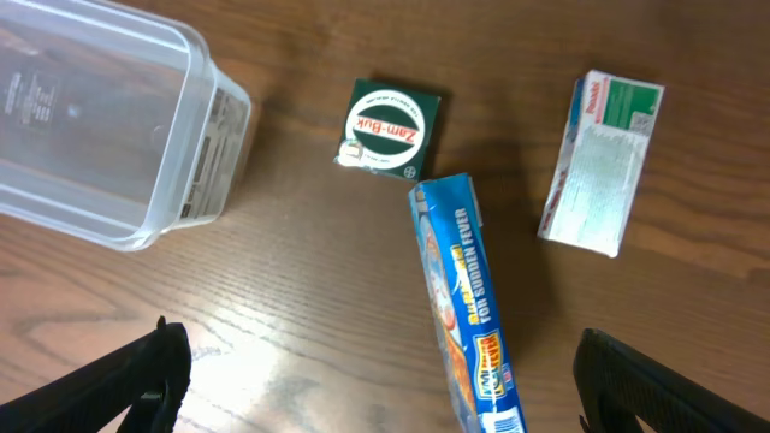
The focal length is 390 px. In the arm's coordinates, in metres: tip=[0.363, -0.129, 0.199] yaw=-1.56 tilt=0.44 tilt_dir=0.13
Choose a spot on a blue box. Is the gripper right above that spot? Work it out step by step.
Blue box: pixel (463, 300)
Spot straight below the gripper: (398, 262)
Error right in the picture ~ 0.036 m
Error up in the picture ~ -0.007 m
Picture right, in the arm's axes = (cos(yaw), sin(yaw)) = (cos(-1.56), sin(-1.56)) = (0.011, -1.000)
Picture up, in the arm's axes = (-sin(yaw), cos(yaw)) = (1.000, 0.011)
Move = error right * picture right + error up * picture up = 0.036 * (0.011, -1.000) + (-0.007) * (1.000, 0.011) = (-0.007, -0.036) m
Goal = tip + move = (0.363, -0.129) + (-0.007, -0.036) = (0.356, -0.165) m
Distance to move = sqrt((-0.007)**2 + (-0.036)**2) = 0.037 m
Lined up (within 0.02 m)? 0.037 >= 0.02, so no
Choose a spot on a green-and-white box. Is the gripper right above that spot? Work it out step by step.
Green-and-white box: pixel (600, 162)
Spot straight below the gripper: (398, 262)
Error right in the picture ~ 0.138 m
Error up in the picture ~ 0.073 m
Picture right, in the arm's axes = (cos(yaw), sin(yaw)) = (cos(-1.56), sin(-1.56)) = (0.011, -1.000)
Picture up, in the arm's axes = (-sin(yaw), cos(yaw)) = (1.000, 0.011)
Move = error right * picture right + error up * picture up = 0.138 * (0.011, -1.000) + 0.073 * (1.000, 0.011) = (0.075, -0.137) m
Goal = tip + move = (0.363, -0.129) + (0.075, -0.137) = (0.438, -0.266) m
Distance to move = sqrt(0.075**2 + (-0.137)**2) = 0.156 m
Lined up (within 0.02 m)? 0.156 >= 0.02, so no
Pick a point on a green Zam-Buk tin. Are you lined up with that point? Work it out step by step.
Green Zam-Buk tin: pixel (388, 128)
Spot straight below the gripper: (398, 262)
Error right in the picture ~ -0.007 m
Error up in the picture ~ 0.098 m
Picture right, in the arm's axes = (cos(yaw), sin(yaw)) = (cos(-1.56), sin(-1.56)) = (0.011, -1.000)
Picture up, in the arm's axes = (-sin(yaw), cos(yaw)) = (1.000, 0.011)
Move = error right * picture right + error up * picture up = -0.007 * (0.011, -1.000) + 0.098 * (1.000, 0.011) = (0.098, 0.008) m
Goal = tip + move = (0.363, -0.129) + (0.098, 0.008) = (0.461, -0.121) m
Distance to move = sqrt(0.098**2 + 0.008**2) = 0.098 m
Lined up (within 0.02 m)? 0.098 >= 0.02, so no
